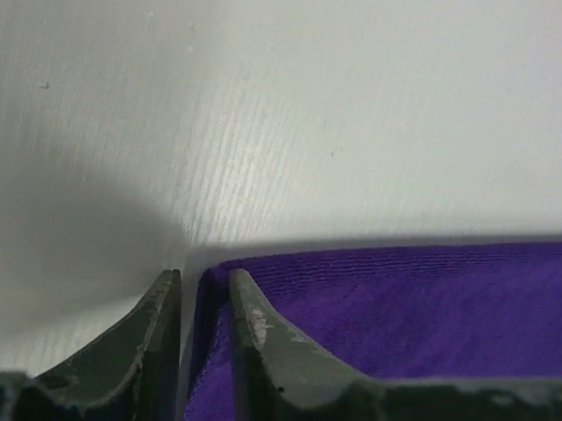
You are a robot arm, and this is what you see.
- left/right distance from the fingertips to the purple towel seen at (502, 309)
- 17.1 cm right.
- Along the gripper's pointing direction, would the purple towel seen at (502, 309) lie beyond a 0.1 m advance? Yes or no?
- No.
